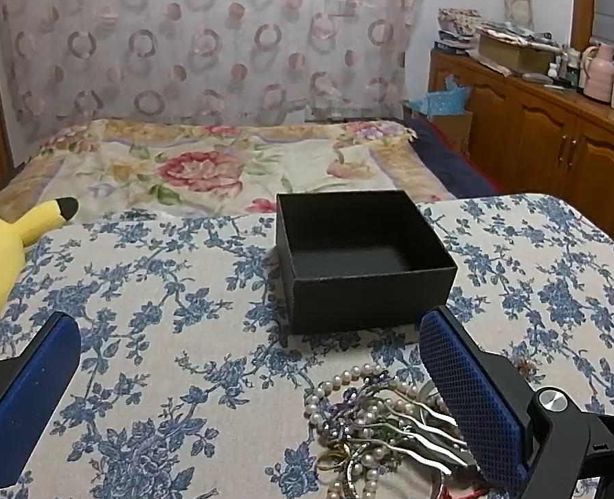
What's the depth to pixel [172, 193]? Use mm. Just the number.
1063

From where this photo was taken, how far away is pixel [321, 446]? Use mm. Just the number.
248

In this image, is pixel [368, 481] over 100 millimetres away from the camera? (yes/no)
Yes.

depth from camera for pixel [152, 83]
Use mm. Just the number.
1944

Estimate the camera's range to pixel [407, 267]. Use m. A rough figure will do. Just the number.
0.40

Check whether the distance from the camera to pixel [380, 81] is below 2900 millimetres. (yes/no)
Yes.

